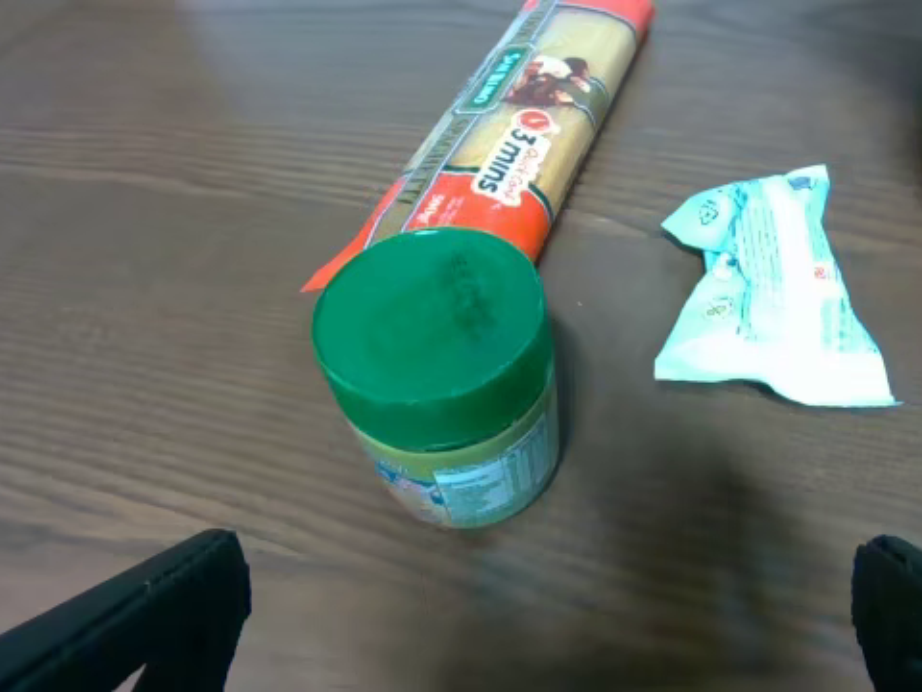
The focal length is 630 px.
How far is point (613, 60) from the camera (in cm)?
37.3
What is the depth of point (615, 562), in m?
0.21
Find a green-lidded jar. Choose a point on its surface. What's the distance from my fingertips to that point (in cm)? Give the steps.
Where the fingertips would meet: pixel (541, 567), depth: about 9.5 cm
Green-lidded jar: pixel (431, 316), depth: about 17.1 cm
Ahead = object depth - fingertip depth = 17.1 - 9.5 = 7.6 cm
Right of the fingertips: about -3.1 cm
Down from the fingertips: about -4.2 cm
Total distance = sqrt(ahead^2 + right^2 + down^2) = sqrt(7.6^2 + (-3.1)^2 + (-4.2)^2) = 9.2 cm
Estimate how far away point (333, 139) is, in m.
0.38
